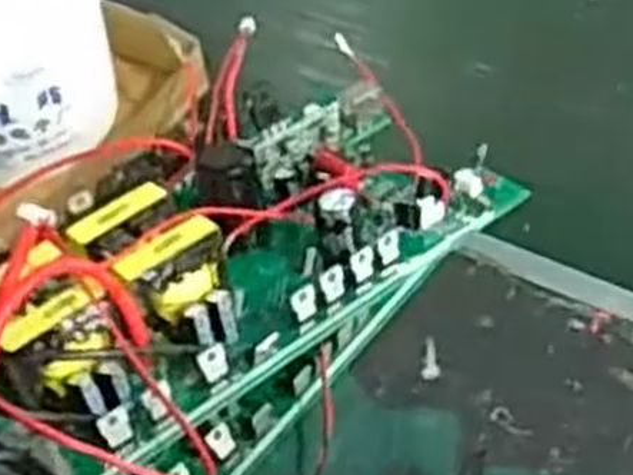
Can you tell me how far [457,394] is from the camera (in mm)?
484

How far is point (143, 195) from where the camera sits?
456 millimetres

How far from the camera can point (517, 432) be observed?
469mm

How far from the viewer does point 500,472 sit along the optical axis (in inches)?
17.90

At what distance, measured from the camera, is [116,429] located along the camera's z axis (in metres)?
0.39

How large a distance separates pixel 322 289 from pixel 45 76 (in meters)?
0.19

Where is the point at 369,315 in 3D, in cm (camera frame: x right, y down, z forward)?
(2.4, 3.5, 50.1)

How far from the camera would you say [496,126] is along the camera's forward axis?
90.8 centimetres

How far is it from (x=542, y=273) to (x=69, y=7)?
0.25 metres

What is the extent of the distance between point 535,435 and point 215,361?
0.15 meters

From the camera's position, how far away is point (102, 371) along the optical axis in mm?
406

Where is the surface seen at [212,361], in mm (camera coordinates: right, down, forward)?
(-37, 44, 409)

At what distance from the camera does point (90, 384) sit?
1.326 ft

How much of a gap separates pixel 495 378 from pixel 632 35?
1.583ft

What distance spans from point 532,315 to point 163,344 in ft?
0.57

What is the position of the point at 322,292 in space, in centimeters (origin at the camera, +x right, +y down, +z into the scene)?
(0.3, 2.1, 43.2)

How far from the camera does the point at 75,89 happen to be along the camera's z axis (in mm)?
563
